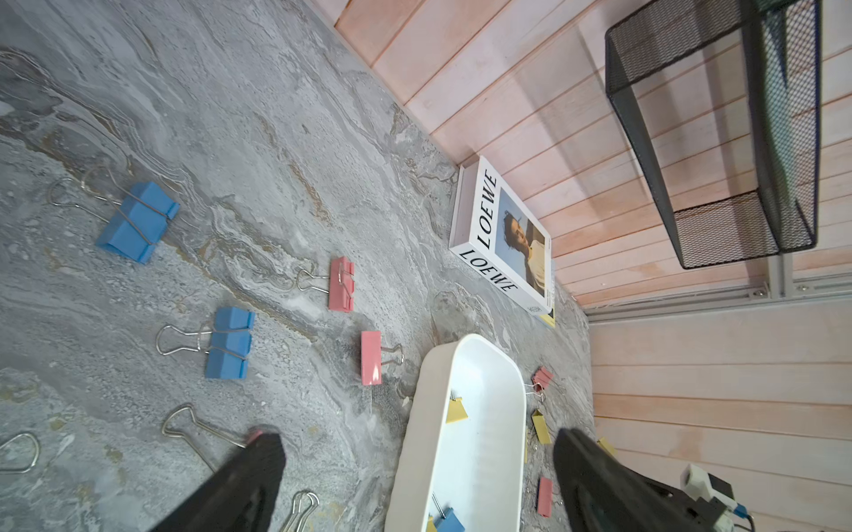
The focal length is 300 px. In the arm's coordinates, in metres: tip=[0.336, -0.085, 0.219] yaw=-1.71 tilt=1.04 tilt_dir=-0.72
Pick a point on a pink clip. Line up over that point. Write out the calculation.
Pink clip: at (341, 283)
Where the gripper would land: (239, 407)
Error right in the picture ≈ 0.066 m
Error up in the picture ≈ 0.104 m
Picture right, in the arm's axes = (cos(yaw), sin(yaw)) = (cos(-1.71), sin(-1.71)) = (-0.139, -0.990)
Picture up, in the arm's axes = (-sin(yaw), cos(yaw)) = (0.990, -0.139)
Move = error right * picture right + error up * picture up = 0.066 * (-0.139, -0.990) + 0.104 * (0.990, -0.139) = (0.094, -0.080) m
Goal = tip + move = (0.336, -0.085) + (0.094, -0.080) = (0.430, -0.165) m
Length of the move = sqrt(0.094^2 + (-0.080)^2) = 0.123 m
Already lined up (within 0.02 m)? 0.123 >= 0.02, so no
